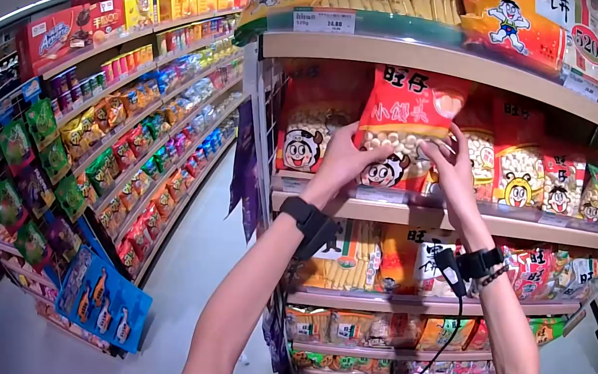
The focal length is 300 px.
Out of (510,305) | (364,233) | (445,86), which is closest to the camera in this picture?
(510,305)

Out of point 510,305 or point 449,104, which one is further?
point 449,104

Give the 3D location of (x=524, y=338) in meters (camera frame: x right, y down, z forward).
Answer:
(0.275, 0.181, 0.259)

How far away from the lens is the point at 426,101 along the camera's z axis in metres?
0.386

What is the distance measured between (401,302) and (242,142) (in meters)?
0.517

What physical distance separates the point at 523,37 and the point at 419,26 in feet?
0.497

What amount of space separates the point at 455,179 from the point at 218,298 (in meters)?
0.323

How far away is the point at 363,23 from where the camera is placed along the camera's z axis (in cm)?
36.9

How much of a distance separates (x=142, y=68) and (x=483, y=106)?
1.959m

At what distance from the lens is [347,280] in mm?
667

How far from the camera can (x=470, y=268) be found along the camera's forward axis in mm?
337

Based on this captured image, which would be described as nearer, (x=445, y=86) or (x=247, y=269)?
(x=247, y=269)

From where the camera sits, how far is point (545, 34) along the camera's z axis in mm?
288

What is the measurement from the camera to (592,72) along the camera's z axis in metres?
0.283

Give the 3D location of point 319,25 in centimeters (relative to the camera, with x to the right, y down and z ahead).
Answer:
(1.8, -21.5, 35.9)

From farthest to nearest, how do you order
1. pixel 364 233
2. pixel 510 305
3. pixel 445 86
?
pixel 364 233
pixel 445 86
pixel 510 305

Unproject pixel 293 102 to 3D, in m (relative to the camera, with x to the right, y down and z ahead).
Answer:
(-0.013, -0.155, 0.539)

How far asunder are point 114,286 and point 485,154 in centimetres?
177.6

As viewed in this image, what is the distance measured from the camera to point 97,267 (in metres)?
1.314

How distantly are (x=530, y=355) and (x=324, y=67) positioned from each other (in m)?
0.565

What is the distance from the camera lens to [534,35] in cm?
29.2

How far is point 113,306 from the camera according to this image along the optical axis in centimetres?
137.2
